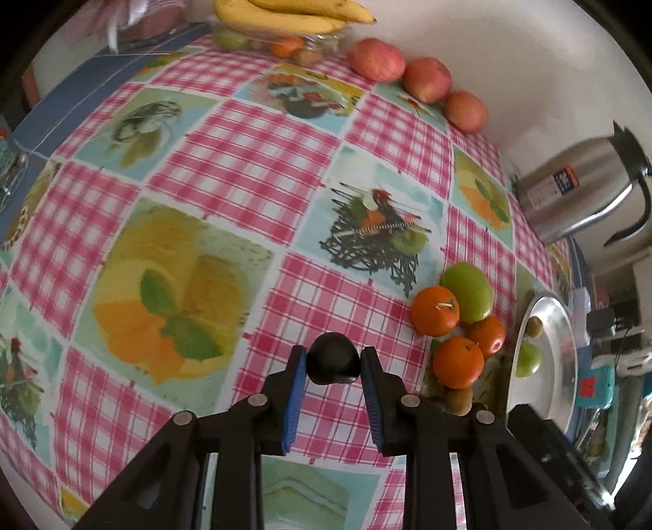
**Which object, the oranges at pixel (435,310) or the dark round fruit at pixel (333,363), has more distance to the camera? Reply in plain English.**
Comparing the dark round fruit at pixel (333,363) and the oranges at pixel (435,310), the more distant object is the oranges.

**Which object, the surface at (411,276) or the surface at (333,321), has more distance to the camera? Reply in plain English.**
Comparing the surface at (333,321) and the surface at (411,276), the more distant object is the surface at (411,276).

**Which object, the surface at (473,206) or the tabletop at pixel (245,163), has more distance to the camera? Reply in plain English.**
Comparing the tabletop at pixel (245,163) and the surface at (473,206), the more distant object is the surface at (473,206).

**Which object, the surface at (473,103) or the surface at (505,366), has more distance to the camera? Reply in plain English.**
Comparing the surface at (505,366) and the surface at (473,103), the more distant object is the surface at (473,103).

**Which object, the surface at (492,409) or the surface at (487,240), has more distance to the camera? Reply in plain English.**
Comparing the surface at (487,240) and the surface at (492,409), the more distant object is the surface at (487,240).

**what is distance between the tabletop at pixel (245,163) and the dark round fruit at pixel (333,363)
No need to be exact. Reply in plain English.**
The distance of the tabletop at pixel (245,163) from the dark round fruit at pixel (333,363) is about 16 cm.

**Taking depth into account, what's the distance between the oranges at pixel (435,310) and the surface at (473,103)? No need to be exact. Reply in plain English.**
In the real scene, the oranges at pixel (435,310) and the surface at (473,103) are separated by 34 cm, point to point.

